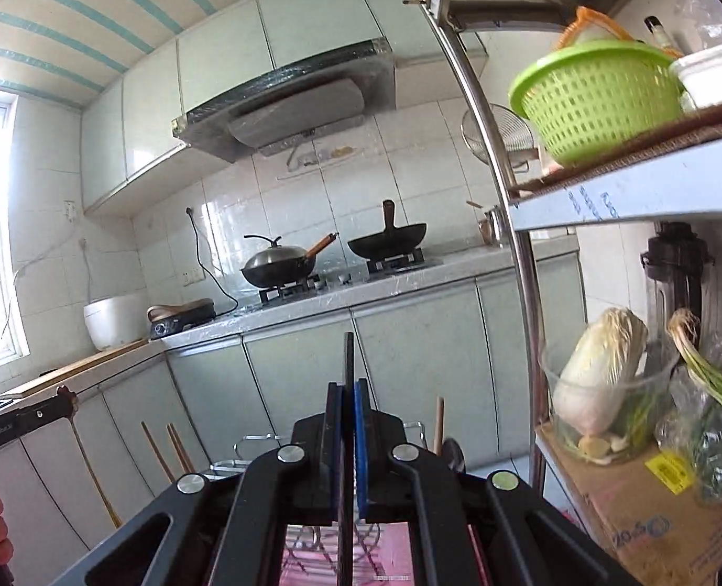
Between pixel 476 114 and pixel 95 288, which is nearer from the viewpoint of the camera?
pixel 476 114

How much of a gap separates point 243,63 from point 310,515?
1540 mm

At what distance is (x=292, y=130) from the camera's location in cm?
140.2

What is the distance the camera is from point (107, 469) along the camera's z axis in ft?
2.132

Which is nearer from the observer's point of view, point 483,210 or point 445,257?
point 445,257

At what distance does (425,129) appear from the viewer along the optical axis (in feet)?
4.695

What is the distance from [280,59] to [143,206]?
1.205 metres

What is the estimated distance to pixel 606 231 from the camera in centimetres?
69.6

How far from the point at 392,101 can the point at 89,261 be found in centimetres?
177.2

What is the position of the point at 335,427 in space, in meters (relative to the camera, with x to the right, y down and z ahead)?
(-0.007, 0.041, 0.092)

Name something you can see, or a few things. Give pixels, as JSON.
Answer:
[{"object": "rack", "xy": [324, 549]}, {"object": "flat black utensil handle", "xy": [348, 360]}]

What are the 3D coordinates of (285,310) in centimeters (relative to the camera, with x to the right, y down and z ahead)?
(-24.3, 5.5, 101.9)

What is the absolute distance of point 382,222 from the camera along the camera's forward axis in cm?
151.6

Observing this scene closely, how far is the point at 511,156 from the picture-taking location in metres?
0.456

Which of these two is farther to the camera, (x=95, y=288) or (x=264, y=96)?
(x=95, y=288)

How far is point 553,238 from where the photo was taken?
2.962ft

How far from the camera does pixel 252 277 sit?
4.153 ft

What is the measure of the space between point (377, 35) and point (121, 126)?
1332mm
